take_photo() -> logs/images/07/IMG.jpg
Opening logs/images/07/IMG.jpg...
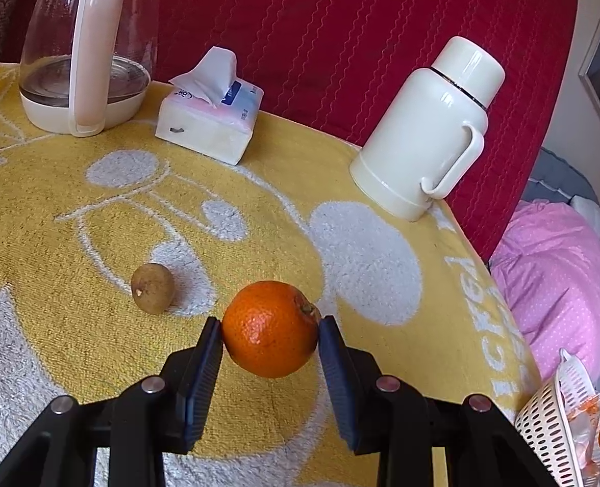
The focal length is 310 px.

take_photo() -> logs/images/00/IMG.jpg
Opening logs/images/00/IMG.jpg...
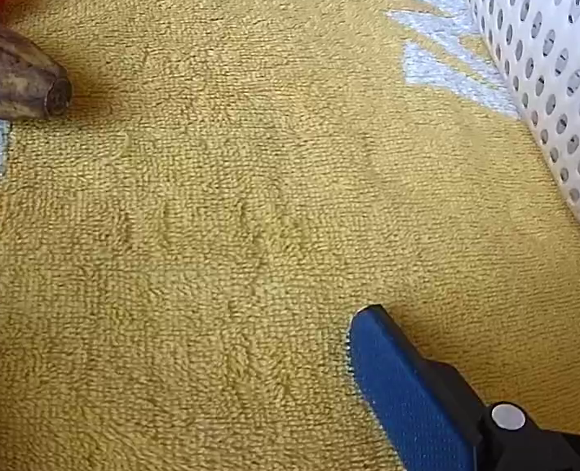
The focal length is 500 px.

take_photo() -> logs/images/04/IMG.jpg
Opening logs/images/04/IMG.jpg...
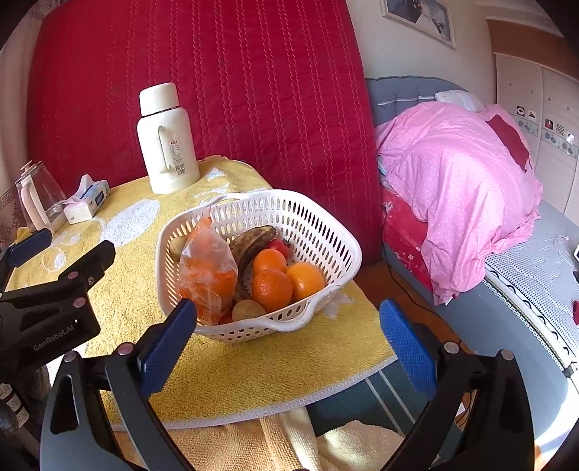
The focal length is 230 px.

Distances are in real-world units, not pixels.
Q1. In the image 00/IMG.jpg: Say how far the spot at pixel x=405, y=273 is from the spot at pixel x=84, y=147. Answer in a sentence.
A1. They're about 9.2 cm apart.

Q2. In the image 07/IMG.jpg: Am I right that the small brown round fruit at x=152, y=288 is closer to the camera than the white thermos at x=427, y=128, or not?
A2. yes

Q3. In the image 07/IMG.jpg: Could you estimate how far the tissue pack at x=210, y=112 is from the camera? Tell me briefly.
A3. Close to 26.1 cm.

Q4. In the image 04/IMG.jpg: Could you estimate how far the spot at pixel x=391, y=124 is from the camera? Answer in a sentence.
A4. It's about 115.2 cm away.

